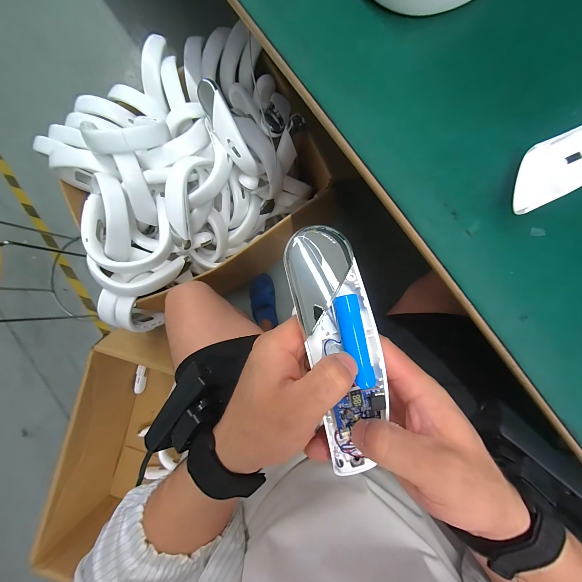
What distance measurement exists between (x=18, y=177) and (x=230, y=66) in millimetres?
1192

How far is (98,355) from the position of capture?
0.80 meters

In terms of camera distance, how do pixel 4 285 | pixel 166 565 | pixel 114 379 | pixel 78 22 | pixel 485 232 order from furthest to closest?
1. pixel 78 22
2. pixel 4 285
3. pixel 114 379
4. pixel 485 232
5. pixel 166 565

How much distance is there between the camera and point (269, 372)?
17.1 centimetres

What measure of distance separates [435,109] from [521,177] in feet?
0.36

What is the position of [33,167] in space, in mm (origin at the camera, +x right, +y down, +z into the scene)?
(-1189, -571, 1185)

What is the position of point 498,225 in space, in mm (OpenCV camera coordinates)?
(202, -64, 250)

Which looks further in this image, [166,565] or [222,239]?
[222,239]

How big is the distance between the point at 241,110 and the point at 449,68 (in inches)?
21.36

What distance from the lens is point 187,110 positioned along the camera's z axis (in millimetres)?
657

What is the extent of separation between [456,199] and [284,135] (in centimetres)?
47.3

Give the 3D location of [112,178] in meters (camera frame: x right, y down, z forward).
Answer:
(-0.405, -0.256, 0.581)

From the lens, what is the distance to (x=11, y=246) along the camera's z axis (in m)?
1.05

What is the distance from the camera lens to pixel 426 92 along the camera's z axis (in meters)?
0.27

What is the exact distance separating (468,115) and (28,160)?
1703 millimetres

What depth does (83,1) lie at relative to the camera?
1398mm

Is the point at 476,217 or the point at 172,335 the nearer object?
the point at 476,217

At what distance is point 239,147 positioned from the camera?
575 millimetres

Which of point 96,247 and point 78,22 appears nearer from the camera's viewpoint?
point 96,247

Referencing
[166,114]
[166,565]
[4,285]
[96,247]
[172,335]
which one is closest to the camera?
[166,565]

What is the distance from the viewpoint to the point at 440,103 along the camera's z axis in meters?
0.27

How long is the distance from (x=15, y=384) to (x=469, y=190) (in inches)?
75.53

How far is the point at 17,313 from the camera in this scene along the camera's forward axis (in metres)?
1.11
